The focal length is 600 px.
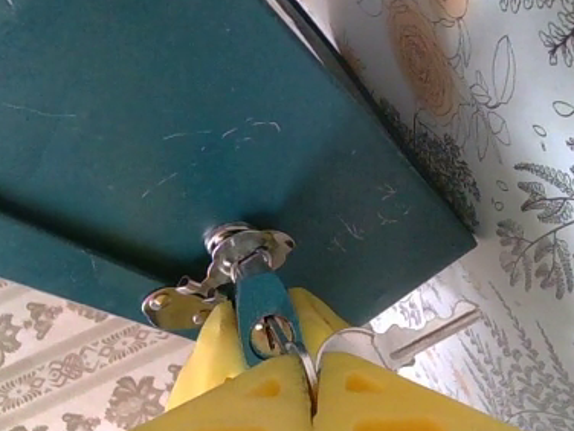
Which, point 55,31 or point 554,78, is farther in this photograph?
point 554,78

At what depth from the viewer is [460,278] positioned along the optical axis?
0.241 metres

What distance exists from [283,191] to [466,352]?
7.56 inches

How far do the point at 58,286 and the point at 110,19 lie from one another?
0.061 metres

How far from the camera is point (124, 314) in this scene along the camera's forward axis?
0.139 metres

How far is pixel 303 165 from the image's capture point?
5.00 inches

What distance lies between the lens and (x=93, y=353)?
2.473 ft

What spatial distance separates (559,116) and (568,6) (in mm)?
26

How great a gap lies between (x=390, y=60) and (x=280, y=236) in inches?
3.72

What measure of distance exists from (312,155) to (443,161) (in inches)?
3.39

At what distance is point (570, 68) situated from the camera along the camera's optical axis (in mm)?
107

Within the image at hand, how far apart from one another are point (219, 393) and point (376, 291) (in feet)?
0.358

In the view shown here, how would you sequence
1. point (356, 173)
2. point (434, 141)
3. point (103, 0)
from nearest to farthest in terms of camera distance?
1. point (103, 0)
2. point (356, 173)
3. point (434, 141)

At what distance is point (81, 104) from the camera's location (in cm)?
9.5

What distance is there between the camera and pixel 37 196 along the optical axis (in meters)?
0.106

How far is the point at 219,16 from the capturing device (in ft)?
0.301

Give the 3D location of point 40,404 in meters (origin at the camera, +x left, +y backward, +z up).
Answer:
(0.296, -0.744, -0.224)

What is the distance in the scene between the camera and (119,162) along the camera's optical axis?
107mm

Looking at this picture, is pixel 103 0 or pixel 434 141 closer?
pixel 103 0

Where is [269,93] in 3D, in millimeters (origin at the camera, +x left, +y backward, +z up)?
(3, -108, 22)

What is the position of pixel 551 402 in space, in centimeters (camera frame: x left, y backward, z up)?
(-8.9, -20.2, -6.2)

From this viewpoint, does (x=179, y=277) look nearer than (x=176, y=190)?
No

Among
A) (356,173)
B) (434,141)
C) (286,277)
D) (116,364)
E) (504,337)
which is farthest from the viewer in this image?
(116,364)
